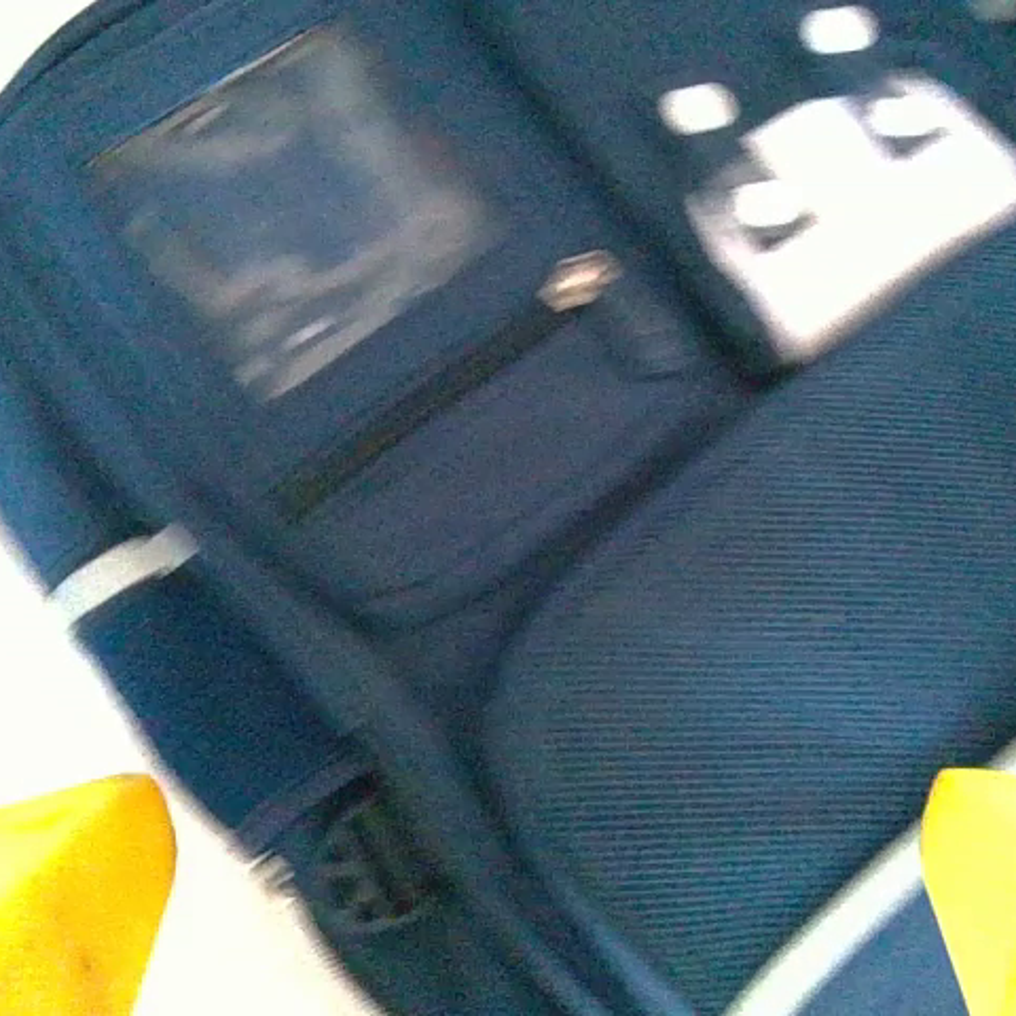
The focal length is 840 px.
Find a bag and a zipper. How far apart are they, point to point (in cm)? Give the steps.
Bag: pixel (566, 443), depth ≈ 21.6 cm
Zipper: pixel (576, 284), depth ≈ 22.2 cm
Gap across the image ≈ 4.3 cm
Depth gap = 22.2 - 21.6 = 0.6 cm
Straight-line distance = sqrt(gap across the image^2 + depth gap^2) = sqrt(4.3^2 + 0.6^2) = 4.3 cm
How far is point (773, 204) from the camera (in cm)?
23.3
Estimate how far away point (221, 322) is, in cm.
21.0
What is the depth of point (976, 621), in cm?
20.8
